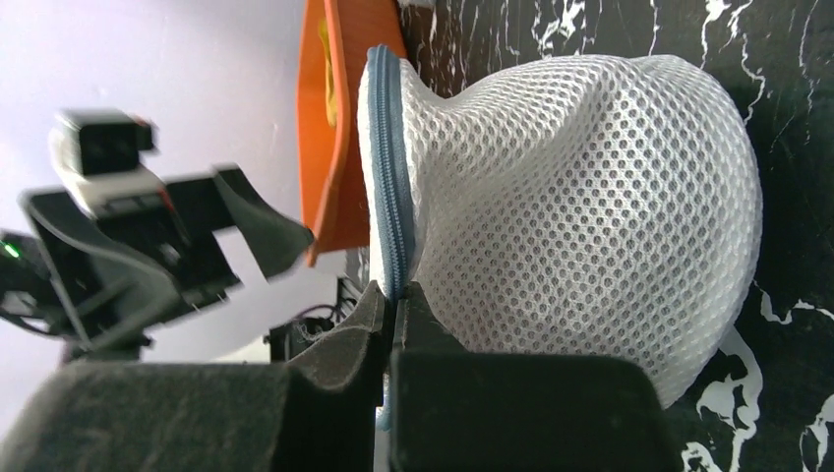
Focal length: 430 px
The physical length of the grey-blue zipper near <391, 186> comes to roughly 78 mm.
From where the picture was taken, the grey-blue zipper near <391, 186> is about 120 mm away.
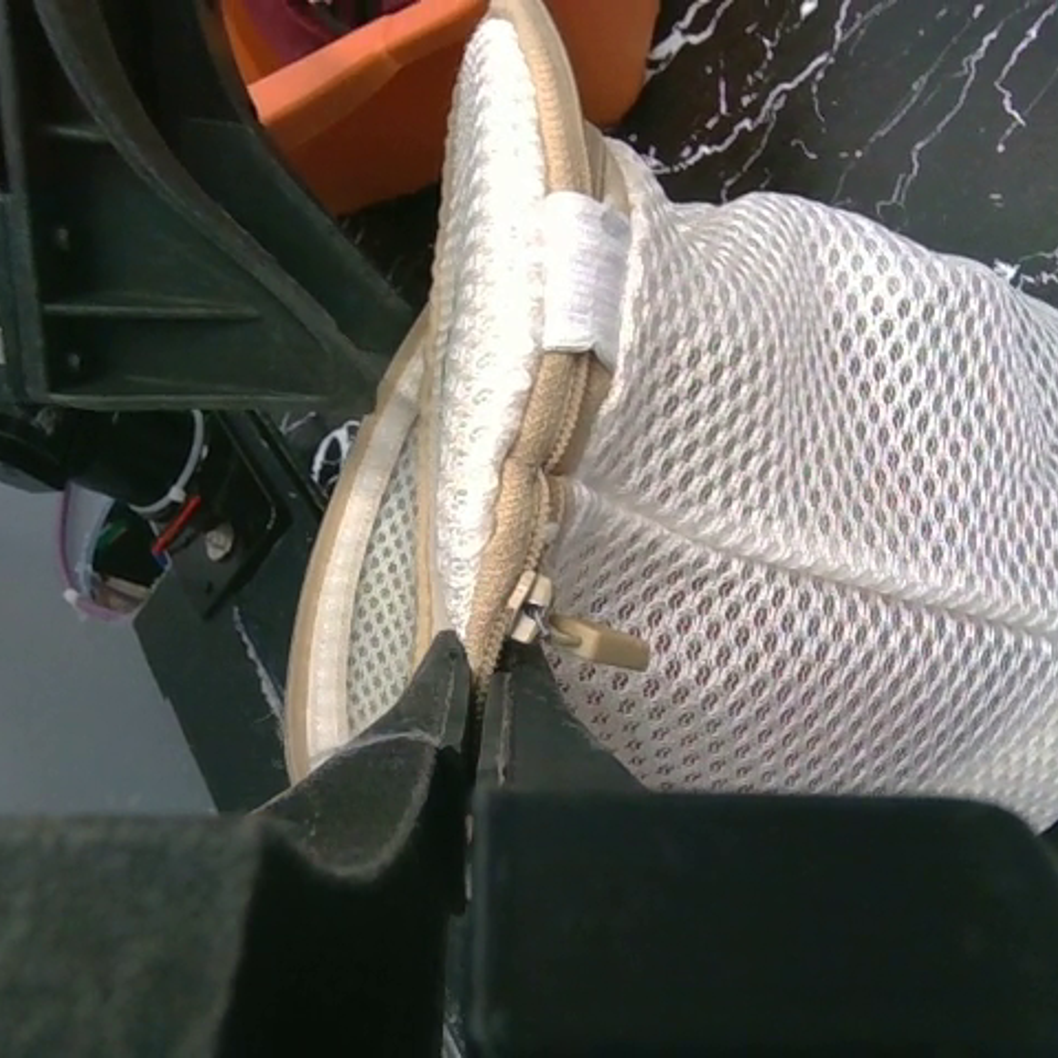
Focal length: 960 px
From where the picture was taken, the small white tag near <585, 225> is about 134 mm away.
